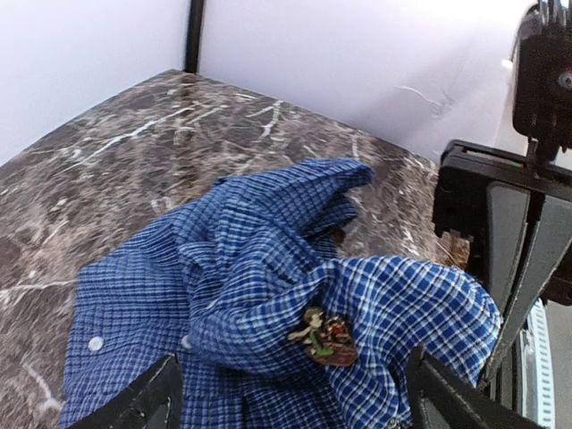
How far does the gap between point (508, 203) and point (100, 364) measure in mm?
302

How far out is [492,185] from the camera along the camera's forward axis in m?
0.12

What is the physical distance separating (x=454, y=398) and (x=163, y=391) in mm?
86

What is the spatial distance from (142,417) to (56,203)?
382 millimetres

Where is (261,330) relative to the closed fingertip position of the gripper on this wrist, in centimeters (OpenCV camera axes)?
(-1.2, 0.4, 5.1)

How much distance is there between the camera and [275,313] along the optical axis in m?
0.14

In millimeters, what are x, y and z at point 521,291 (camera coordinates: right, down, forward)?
(91, 30, 89)

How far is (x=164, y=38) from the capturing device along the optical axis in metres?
0.56

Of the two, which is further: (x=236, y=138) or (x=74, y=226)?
(x=236, y=138)

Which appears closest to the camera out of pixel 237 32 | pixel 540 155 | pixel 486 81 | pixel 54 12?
pixel 540 155

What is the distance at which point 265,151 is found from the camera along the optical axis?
486 millimetres

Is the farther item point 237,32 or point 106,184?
point 237,32

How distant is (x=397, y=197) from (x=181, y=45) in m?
0.58

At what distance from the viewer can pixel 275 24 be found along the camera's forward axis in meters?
0.60

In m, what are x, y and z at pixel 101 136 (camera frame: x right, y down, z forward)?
(-0.309, -0.131, 0.453)

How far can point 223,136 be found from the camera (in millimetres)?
500

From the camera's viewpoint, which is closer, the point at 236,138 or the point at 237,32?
the point at 236,138

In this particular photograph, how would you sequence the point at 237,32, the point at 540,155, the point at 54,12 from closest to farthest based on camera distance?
1. the point at 540,155
2. the point at 54,12
3. the point at 237,32

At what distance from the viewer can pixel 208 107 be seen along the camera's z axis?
0.57 metres

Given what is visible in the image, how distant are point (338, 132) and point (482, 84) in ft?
1.04

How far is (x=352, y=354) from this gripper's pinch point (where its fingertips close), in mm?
42

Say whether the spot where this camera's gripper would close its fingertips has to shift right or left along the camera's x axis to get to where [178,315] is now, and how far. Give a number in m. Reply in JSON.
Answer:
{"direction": "left", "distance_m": 0.094}

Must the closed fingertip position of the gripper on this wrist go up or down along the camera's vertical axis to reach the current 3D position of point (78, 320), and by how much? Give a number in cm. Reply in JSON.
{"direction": "down", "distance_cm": 4.9}

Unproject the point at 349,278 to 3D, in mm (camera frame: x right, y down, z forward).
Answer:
(28, 27, 124)

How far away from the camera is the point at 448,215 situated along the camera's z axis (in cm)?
15.3

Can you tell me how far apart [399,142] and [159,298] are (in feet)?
1.90

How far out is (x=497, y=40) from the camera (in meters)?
0.41
